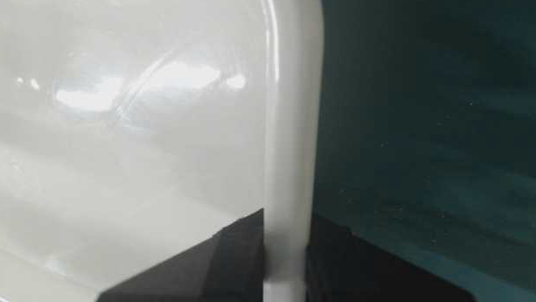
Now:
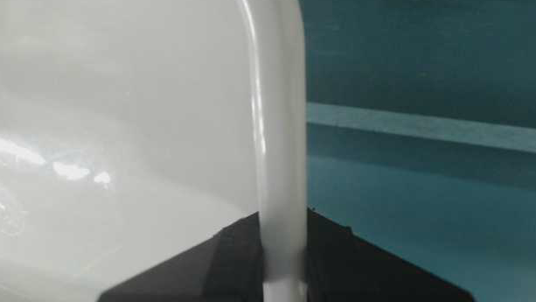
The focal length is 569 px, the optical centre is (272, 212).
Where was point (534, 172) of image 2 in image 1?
out of view
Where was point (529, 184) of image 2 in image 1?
out of view
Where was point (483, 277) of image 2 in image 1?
out of view
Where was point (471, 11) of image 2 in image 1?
[431, 240]
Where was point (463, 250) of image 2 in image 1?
out of view
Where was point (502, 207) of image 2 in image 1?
out of view
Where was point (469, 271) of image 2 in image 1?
out of view
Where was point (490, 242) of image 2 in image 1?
out of view
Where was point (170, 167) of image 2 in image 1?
out of view
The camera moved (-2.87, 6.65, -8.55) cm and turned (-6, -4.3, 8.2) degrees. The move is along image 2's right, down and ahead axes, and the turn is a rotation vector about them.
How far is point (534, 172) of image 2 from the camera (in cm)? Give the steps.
Match in image 1: out of view, so can't triangulate
Depth ~ 26.3 cm
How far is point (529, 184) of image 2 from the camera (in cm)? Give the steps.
Match in image 1: out of view, so can't triangulate
Depth ~ 26.8 cm
